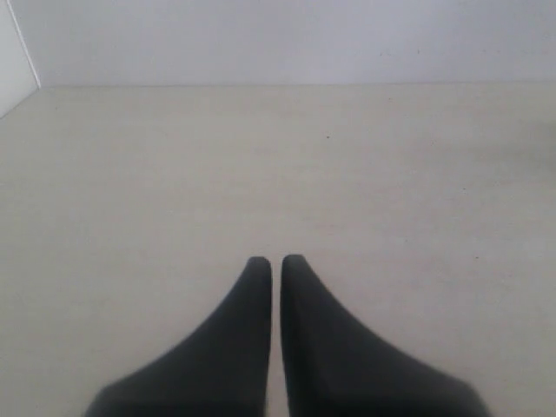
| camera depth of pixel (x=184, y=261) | 364 mm. |
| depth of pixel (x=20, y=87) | 650 mm. |
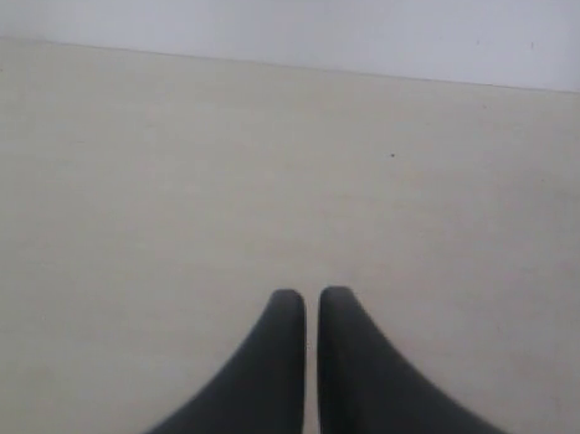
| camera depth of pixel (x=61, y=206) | 440 mm. |
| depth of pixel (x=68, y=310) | 362 mm. |
